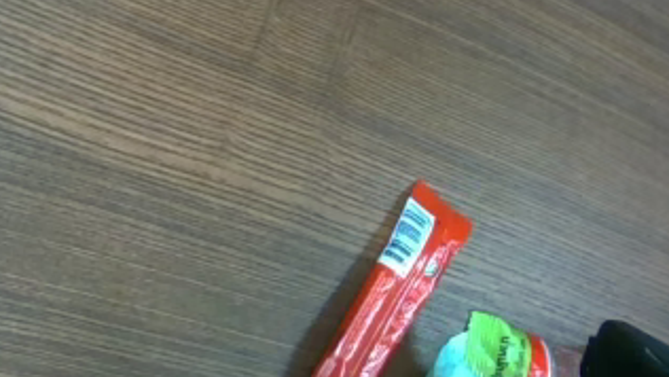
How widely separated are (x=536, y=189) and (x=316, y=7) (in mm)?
143

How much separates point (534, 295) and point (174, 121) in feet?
0.64

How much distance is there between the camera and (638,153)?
0.38 m

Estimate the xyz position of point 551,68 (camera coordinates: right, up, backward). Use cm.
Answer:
(10.6, 6.0, -35.0)

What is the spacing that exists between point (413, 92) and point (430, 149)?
0.03 meters

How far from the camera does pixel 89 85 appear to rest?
250 mm

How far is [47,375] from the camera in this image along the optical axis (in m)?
0.25

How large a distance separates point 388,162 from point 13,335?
16.9 cm

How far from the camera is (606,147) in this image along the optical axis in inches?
14.52

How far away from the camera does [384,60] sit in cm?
30.7

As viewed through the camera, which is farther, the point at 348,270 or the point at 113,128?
the point at 348,270

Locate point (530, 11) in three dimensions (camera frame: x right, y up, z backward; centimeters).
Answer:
(9.4, 8.7, -34.2)

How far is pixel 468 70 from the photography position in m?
0.33

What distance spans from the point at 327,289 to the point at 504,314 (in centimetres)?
9.6

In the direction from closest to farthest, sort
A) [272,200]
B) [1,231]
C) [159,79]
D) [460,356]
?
[1,231] < [159,79] < [272,200] < [460,356]

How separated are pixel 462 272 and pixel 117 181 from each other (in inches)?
6.50

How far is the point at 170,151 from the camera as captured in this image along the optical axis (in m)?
0.27

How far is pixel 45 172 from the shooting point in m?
0.24

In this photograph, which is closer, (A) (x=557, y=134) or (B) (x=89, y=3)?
(B) (x=89, y=3)

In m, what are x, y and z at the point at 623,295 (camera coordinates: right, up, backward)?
(0.146, -0.053, -0.379)

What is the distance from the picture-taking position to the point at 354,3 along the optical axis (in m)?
0.30

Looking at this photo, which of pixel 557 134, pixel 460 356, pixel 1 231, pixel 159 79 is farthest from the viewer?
pixel 557 134
